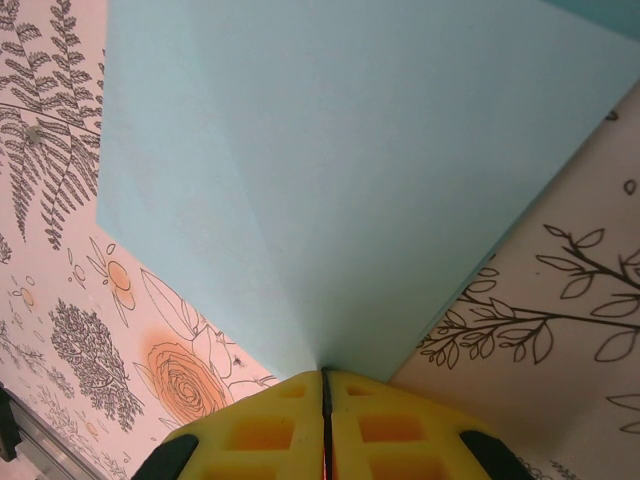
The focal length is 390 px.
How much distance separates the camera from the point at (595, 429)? About 6cm from the camera.
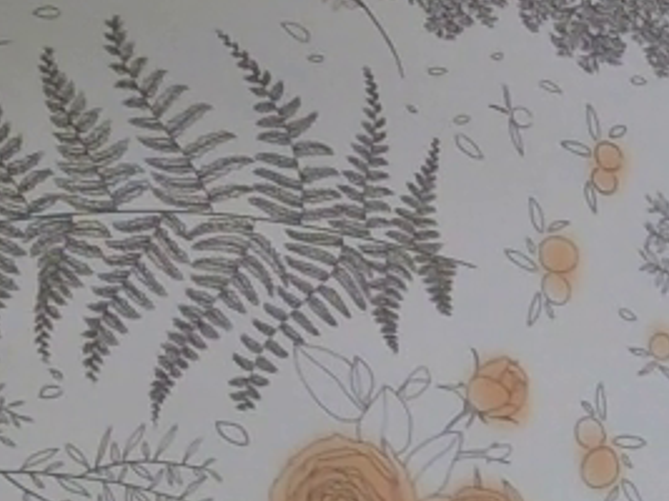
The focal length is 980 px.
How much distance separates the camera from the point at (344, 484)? About 25cm from the camera.
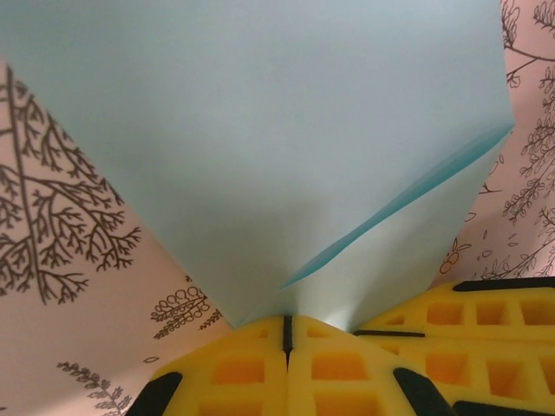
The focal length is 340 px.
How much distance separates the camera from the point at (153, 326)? About 8cm from the camera.
